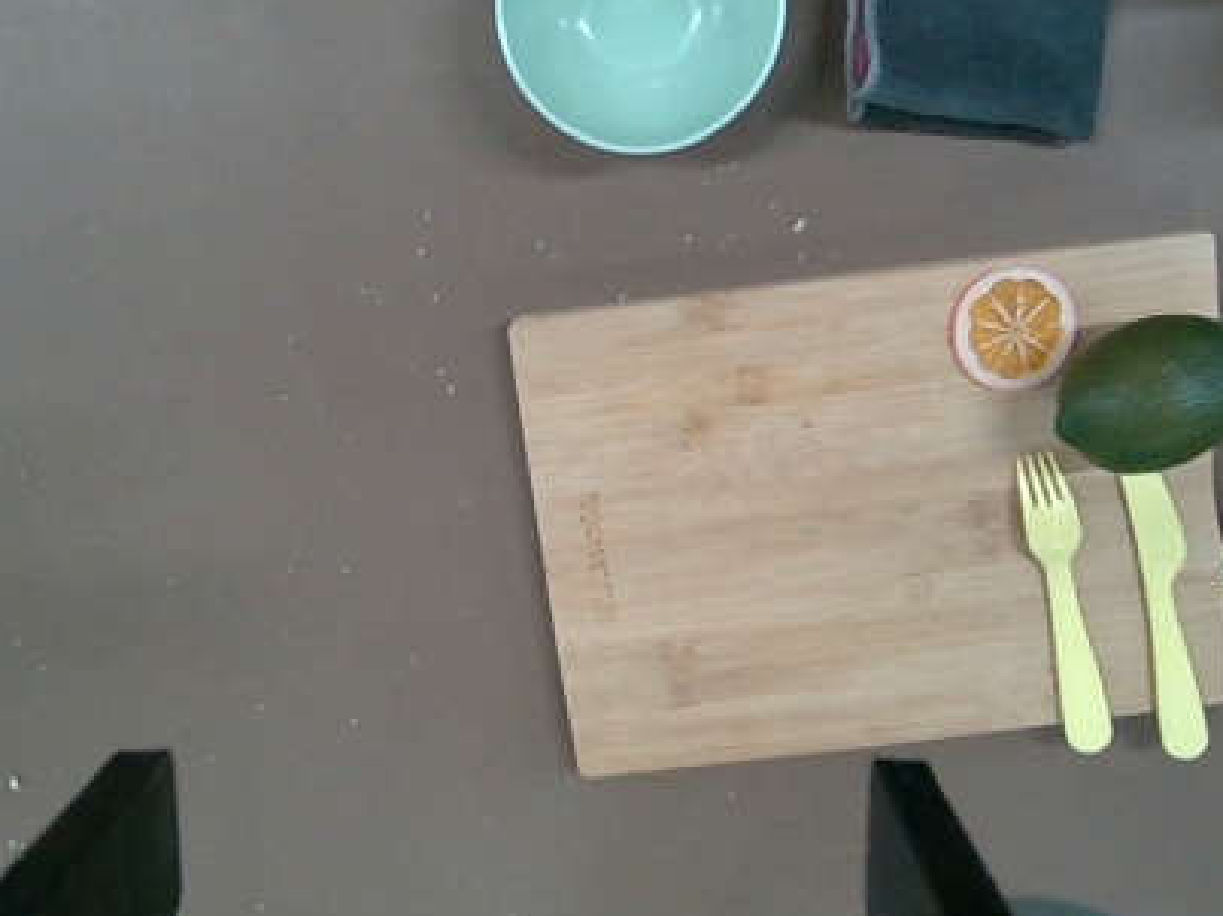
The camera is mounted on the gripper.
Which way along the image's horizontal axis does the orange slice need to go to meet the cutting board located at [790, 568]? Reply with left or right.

left

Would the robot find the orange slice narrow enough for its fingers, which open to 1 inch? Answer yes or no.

no

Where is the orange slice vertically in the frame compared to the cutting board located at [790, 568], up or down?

up

